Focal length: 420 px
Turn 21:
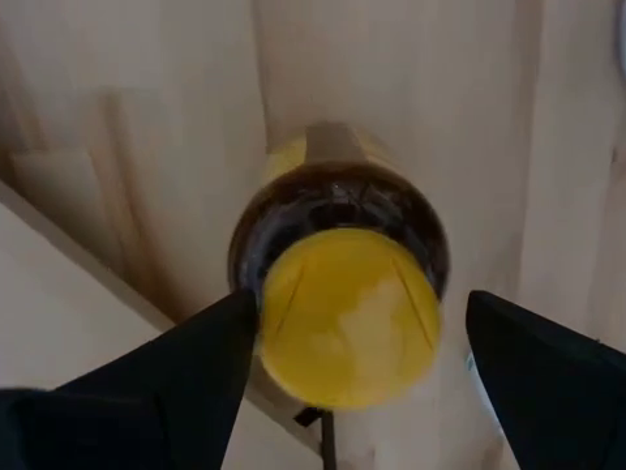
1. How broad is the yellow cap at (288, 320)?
approximately 4.2 centimetres
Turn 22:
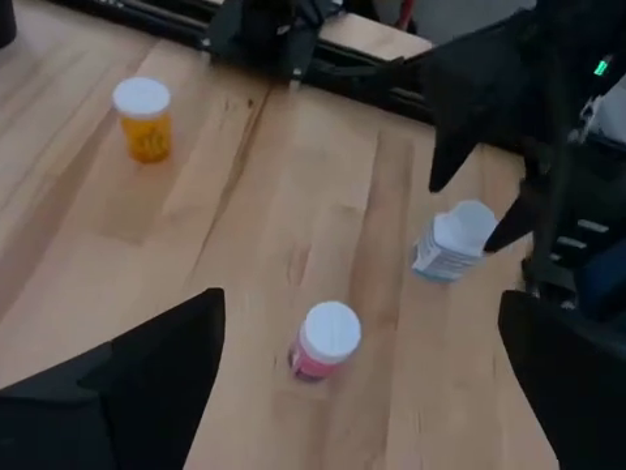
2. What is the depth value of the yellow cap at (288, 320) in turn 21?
approximately 9.9 centimetres
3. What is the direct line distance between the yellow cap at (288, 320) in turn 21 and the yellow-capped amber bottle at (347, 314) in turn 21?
approximately 1.4 centimetres
